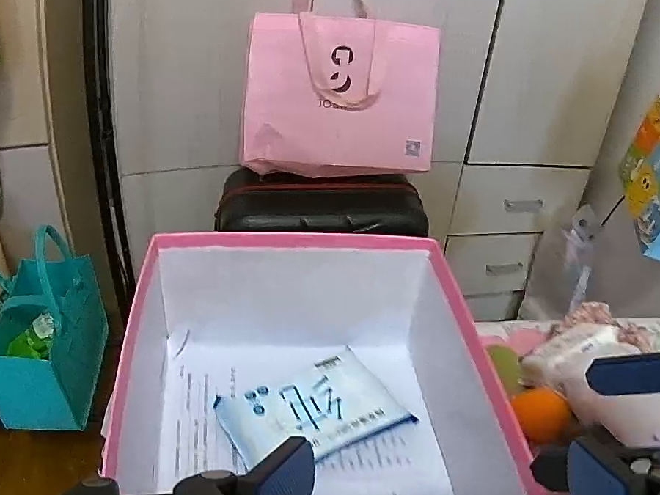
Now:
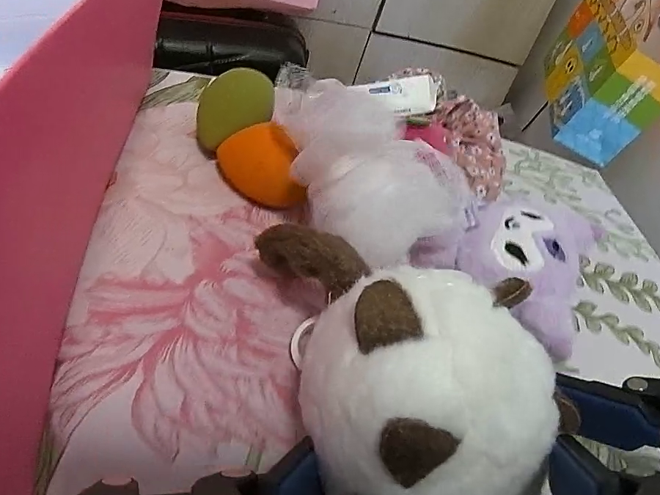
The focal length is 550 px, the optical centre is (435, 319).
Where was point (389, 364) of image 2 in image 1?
out of view
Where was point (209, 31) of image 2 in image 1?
[340, 202]
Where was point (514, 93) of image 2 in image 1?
[589, 192]
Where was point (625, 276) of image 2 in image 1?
out of view
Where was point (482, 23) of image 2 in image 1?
[556, 138]
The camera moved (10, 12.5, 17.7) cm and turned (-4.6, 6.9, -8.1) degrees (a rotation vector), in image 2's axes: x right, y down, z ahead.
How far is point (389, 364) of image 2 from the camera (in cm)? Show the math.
In image 1: out of view, so can't triangulate
Depth ≈ 12.9 cm
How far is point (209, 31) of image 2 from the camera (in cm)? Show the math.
In image 1: (340, 202)
Lens distortion: too large to triangulate
Depth ≈ 66.0 cm
